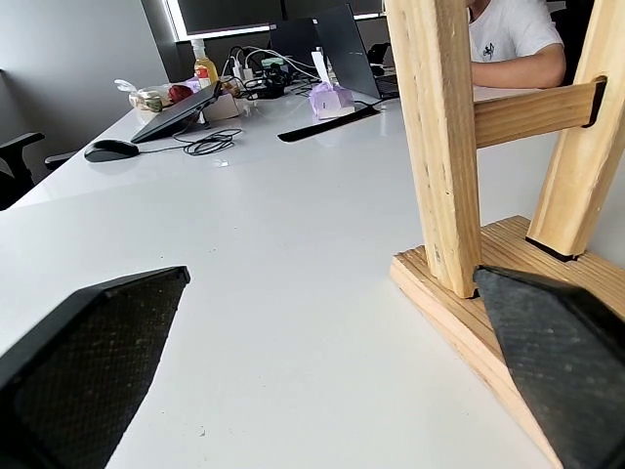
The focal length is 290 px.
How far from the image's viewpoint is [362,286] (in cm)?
26.5

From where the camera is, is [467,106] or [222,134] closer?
[467,106]

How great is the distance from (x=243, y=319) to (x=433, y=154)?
7.33 inches

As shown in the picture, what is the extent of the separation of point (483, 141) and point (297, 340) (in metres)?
0.18

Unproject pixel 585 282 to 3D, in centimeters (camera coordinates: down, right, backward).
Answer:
(2.0, 18.0, -20.1)

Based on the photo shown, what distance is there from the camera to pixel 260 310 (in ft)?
0.83

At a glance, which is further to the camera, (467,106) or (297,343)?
(297,343)

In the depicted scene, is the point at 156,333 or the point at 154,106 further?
the point at 154,106

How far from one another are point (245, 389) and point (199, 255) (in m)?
0.18

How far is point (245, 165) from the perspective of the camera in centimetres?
55.8

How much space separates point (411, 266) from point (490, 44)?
99.9 centimetres

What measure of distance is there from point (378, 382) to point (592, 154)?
196 mm

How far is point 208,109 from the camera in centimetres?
84.5

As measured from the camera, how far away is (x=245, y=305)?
0.846 feet

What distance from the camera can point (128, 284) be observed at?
7.1 centimetres

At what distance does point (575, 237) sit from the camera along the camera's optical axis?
0.686 ft

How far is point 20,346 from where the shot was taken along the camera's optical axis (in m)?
0.05

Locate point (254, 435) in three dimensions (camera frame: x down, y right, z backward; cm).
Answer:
(10.4, -3.9, -17.0)

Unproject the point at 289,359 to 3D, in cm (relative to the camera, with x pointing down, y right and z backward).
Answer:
(7.5, -2.3, -21.0)

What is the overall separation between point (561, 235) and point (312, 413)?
0.21 metres

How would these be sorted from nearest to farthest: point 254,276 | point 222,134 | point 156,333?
point 156,333 < point 254,276 < point 222,134

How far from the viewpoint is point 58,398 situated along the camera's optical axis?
5.3cm

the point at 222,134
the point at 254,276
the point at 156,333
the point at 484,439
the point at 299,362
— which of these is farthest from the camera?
the point at 222,134
